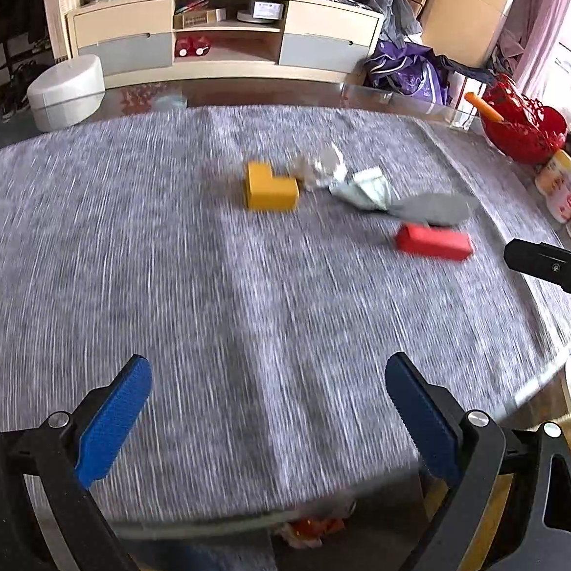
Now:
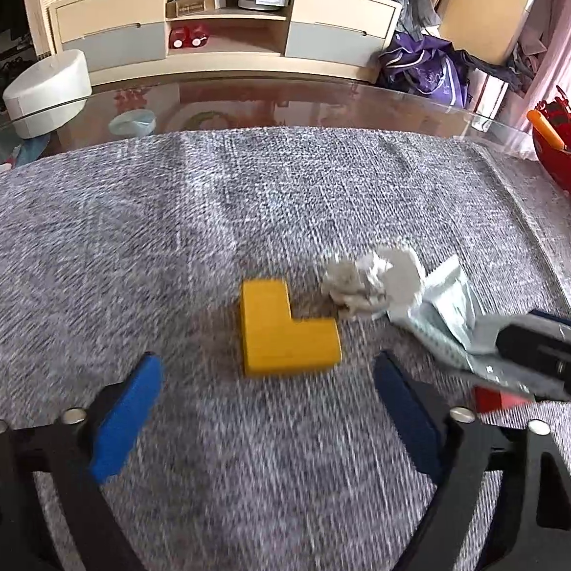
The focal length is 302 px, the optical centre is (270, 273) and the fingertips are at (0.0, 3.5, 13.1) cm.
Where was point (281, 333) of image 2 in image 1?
[267, 180]
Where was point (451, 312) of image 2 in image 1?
[372, 191]
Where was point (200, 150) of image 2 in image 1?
[220, 116]
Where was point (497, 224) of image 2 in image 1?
[423, 162]
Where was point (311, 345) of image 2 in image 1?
[283, 185]
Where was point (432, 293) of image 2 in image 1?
[358, 182]
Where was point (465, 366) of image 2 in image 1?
[377, 210]
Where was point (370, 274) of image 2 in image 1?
[316, 164]
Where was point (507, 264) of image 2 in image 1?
[427, 183]
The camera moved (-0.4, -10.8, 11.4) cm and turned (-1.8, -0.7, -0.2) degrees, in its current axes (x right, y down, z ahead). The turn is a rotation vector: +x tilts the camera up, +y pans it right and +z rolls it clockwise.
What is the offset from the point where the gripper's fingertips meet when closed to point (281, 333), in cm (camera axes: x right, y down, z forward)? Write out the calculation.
In image 1: (267, 180)
Lens distortion: small
Corrected for the turn = (267, 180) rotated by (1.8, 0.7, 0.2) degrees = (271, 170)
Parallax in y = 170 − 333 = -163 px
Pixels from centre = 170 − 273 = -103 px
Depth = (focal length × move down − pixels from centre × move ahead) ÷ parallax = (302 × (-10.8) − (-103) × 11.4) ÷ (-163) = (-3261.6 − (-1174.2)) ÷ (-163) = -2087.4 ÷ (-163) = 12.8 cm
Right of the camera = (x − centre x) × depth ÷ focal length = (281 − 270) × 12.8 ÷ 302 = 0.5 cm
Down from the camera = (y − centre y) × depth ÷ focal length = (333 − 273) × 12.8 ÷ 302 = 2.5 cm
From the fingertips = (right, down, depth) − fingertips = (0.5, 2.5, 12.8) − (0.0, 3.5, 13.1) = (0.5, -1.0, -0.3) cm
Between the fingers? yes
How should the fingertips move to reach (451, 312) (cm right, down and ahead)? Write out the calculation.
In image 1: (372, 191)
Lens distortion: too large to triangulate
Estimated depth ≈ 14.9 cm
Right of the camera ≈ 10.3 cm
Down from the camera ≈ 2.2 cm
From the fingertips = (right, down, depth) − fingertips = (10.3, 2.2, 14.9) − (0.0, 3.5, 13.1) = (10.3, -1.3, 1.8) cm
Between the fingers? no
